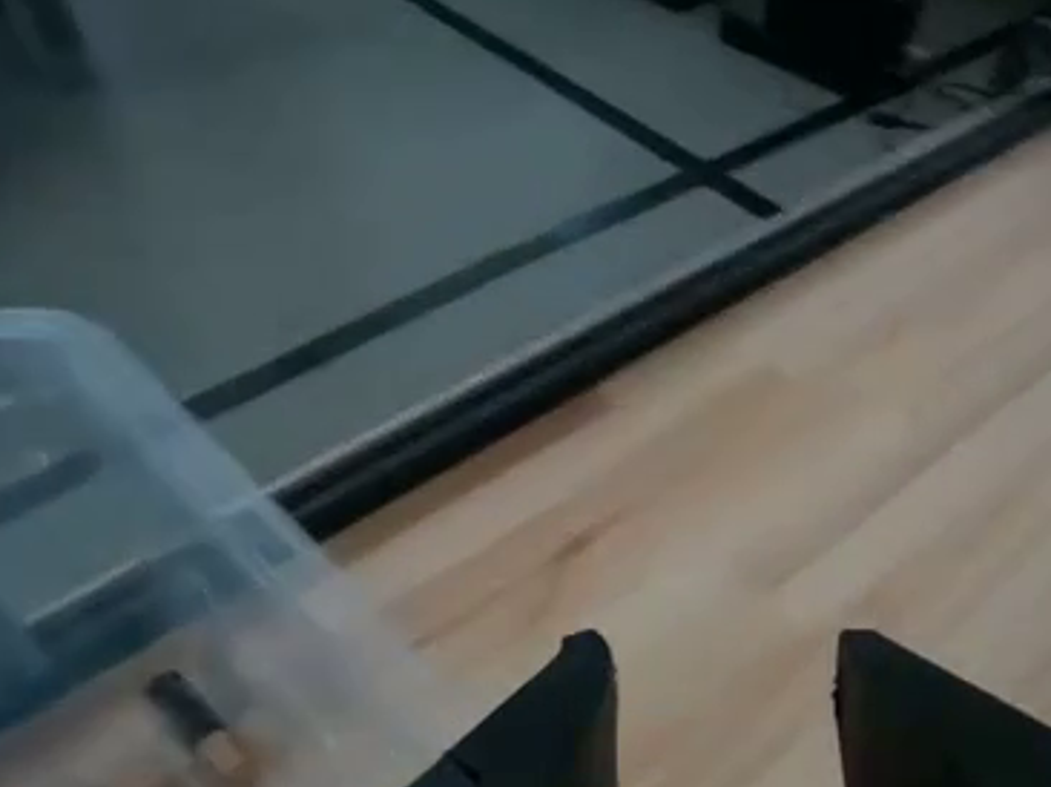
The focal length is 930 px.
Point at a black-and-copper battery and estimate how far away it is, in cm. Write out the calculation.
Location: (222, 751)
Edges: (153, 679), (253, 786)
Apparent size = √((253 - 153)² + (786 - 679)²) = 146 px
Actual size ≈ 5.1 cm
Distance = focal length · actual size / apparent size = 930 · 5.1 / 146 = 32.5 cm
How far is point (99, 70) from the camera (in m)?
2.33
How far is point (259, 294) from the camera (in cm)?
179.6
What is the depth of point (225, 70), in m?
2.35
